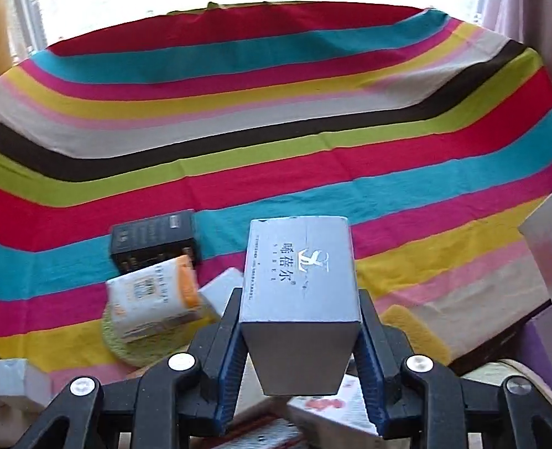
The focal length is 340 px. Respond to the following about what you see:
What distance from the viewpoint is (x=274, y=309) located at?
94mm

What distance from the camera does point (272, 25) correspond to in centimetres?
55.4

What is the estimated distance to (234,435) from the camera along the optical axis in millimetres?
185

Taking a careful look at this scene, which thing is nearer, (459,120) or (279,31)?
(459,120)

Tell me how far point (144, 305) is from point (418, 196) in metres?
0.312

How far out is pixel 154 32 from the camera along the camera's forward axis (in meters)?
0.511

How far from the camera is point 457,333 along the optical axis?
25.7 centimetres

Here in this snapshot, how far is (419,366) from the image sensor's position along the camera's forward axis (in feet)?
0.242

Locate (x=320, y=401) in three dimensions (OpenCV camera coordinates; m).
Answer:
(0.025, 0.107, 0.186)

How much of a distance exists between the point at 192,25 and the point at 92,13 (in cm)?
22.7

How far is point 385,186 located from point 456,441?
36.0cm

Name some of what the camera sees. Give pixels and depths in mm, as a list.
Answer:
- black box [155, 238]: 290 mm
- grey box [296, 296]: 97 mm
- green mat [140, 345]: 246 mm
- orange-and-white box [152, 296]: 244 mm
- striped cloth [276, 136]: 464 mm

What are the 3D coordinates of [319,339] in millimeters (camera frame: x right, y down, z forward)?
(12, 34, 97)

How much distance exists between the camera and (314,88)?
57.0 cm

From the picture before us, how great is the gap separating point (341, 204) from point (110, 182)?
0.961 ft

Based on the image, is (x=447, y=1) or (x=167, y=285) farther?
(x=447, y=1)

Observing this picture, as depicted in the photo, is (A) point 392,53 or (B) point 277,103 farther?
(A) point 392,53

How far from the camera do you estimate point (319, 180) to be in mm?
395
